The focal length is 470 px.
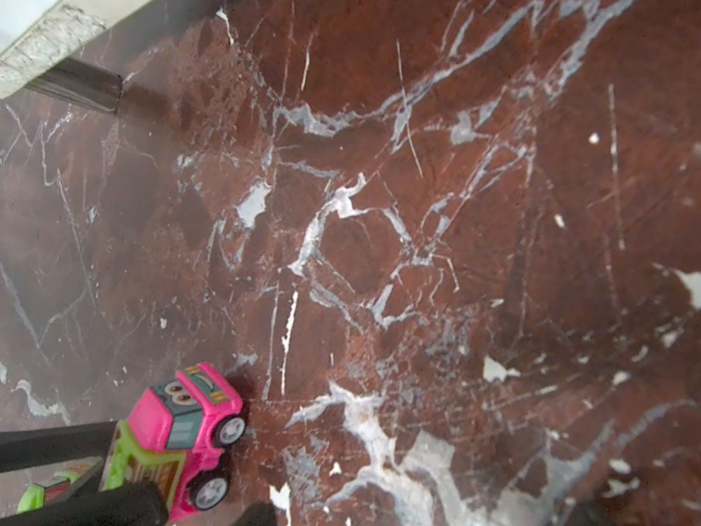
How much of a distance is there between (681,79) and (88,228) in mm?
327

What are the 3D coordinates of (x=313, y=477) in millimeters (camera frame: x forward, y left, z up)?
(152, 10, -62)

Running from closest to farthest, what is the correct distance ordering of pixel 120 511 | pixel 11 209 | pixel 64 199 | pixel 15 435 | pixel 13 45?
pixel 120 511 < pixel 15 435 < pixel 13 45 < pixel 64 199 < pixel 11 209

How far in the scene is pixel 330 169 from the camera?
0.164 meters

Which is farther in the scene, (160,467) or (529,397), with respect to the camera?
(160,467)

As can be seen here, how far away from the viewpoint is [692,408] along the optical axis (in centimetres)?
8.1

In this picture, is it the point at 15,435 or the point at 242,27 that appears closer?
the point at 15,435

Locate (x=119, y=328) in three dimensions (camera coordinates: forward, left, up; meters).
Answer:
(0.269, 0.116, -0.031)

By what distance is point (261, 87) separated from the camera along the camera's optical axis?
201 millimetres

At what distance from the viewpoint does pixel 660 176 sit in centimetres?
8.9

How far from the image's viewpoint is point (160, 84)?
10.72 inches

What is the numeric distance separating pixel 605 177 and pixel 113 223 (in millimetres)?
271

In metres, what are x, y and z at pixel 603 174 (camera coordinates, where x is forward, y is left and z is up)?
(0.097, -0.056, 0.018)

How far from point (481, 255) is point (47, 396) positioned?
32.0 cm

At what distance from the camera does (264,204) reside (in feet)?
0.620

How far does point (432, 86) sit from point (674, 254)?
78 mm

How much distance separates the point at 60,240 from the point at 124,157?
99 mm

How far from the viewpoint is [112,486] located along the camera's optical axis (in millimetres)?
170

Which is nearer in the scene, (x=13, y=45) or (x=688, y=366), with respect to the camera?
(x=688, y=366)

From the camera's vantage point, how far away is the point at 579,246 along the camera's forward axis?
0.100m

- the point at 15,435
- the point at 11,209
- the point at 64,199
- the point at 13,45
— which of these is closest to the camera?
the point at 15,435

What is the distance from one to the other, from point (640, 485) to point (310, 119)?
144mm

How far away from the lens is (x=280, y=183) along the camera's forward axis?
18.3cm
